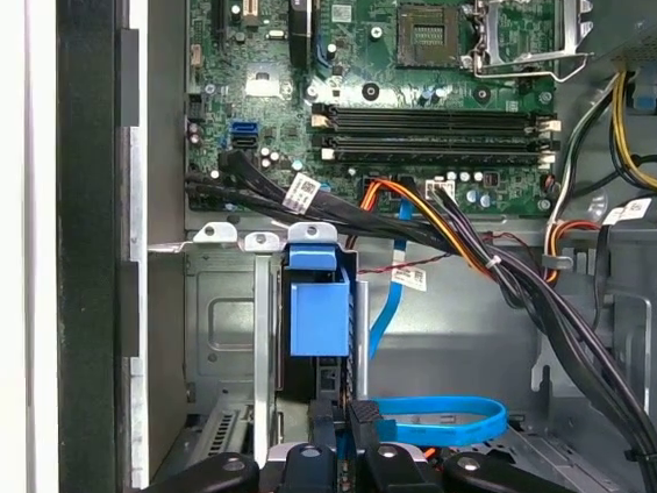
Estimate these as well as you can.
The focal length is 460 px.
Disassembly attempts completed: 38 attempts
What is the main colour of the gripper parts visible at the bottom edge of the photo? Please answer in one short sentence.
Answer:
The gripper parts are mainly black.
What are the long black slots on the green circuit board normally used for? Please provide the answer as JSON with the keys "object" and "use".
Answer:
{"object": "long black slots", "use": "holding computer memory modules"}
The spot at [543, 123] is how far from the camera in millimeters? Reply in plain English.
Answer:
The spot at [543, 123] sits about 299 millimeters away.
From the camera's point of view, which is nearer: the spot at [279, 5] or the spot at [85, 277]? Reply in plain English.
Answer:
The spot at [85, 277] is nearer.
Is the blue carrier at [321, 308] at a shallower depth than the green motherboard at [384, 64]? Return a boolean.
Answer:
True
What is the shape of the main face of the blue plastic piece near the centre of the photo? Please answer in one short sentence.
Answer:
The main face is roughly rectangular.
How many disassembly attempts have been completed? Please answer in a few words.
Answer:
38 attempts
